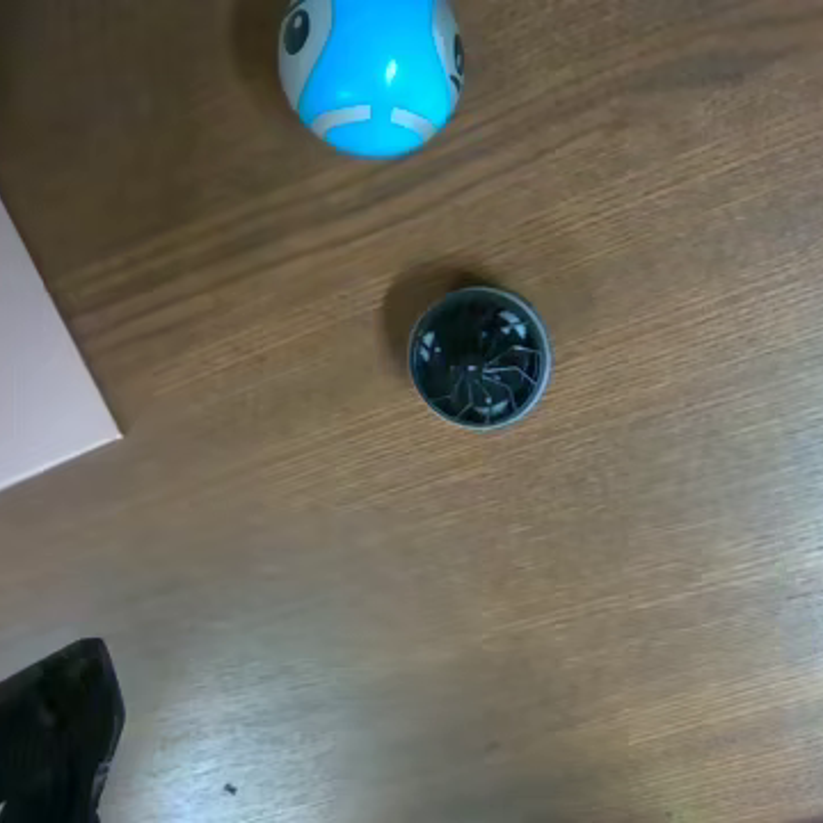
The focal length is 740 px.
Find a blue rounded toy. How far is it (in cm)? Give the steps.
Pixel: (369, 49)
Endpoints: (282, 78), (462, 78)
Size in the image = 462 - 282 = 180 px
True size ≈ 5.7 cm
Depth = focal length · true size / size in the image = 740 · 5.7 / 180 = 23.4 cm
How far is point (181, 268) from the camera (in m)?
0.304
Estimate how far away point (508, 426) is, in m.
0.298
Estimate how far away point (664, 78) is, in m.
0.263
